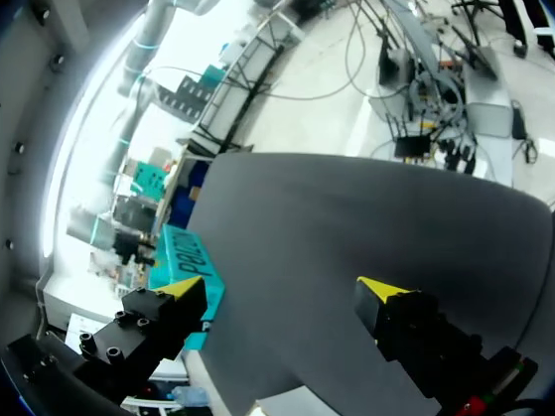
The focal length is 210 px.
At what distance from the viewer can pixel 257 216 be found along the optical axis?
21.14 inches

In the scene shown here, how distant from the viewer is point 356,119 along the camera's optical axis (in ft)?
4.63

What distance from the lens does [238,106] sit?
125.70 inches

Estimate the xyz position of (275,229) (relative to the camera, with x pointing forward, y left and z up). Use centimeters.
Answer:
(46.5, 0.4, -4.9)

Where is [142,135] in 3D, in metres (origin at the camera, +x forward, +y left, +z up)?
(2.496, 1.999, 1.049)

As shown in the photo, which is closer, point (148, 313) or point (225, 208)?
point (148, 313)

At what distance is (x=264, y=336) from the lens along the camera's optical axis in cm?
37.7

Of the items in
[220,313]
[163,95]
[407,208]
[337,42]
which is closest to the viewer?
[407,208]

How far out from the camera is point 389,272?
0.25 m

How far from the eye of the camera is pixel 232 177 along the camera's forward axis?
0.76 metres

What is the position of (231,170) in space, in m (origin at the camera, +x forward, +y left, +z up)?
(0.790, 0.177, 0.145)

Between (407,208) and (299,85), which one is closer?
(407,208)

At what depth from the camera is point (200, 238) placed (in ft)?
2.69

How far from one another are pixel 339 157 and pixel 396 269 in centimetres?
23.6

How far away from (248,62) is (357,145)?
2.93m

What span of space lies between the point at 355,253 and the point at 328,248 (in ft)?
0.18

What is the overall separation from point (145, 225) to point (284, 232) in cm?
268.7

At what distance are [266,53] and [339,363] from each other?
425.8 cm

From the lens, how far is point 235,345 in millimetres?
436

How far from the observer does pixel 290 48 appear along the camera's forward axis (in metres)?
3.04

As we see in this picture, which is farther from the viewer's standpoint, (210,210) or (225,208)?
(210,210)

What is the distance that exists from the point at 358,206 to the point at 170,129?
318.1 cm

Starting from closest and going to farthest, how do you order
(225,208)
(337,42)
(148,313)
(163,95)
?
(148,313) < (225,208) < (337,42) < (163,95)
